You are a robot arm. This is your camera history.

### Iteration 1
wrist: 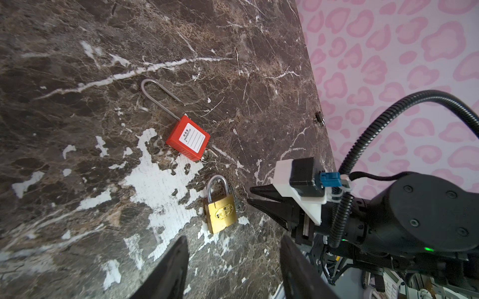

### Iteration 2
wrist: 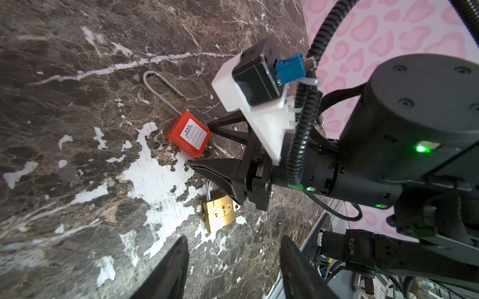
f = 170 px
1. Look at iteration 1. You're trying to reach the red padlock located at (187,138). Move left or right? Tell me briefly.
left
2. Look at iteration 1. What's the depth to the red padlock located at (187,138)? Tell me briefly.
Roughly 216 mm.
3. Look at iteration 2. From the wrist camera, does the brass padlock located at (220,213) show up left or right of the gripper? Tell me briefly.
The brass padlock located at (220,213)? left.
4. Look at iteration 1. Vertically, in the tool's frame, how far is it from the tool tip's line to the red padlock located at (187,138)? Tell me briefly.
Moving 2 mm up aligns it.
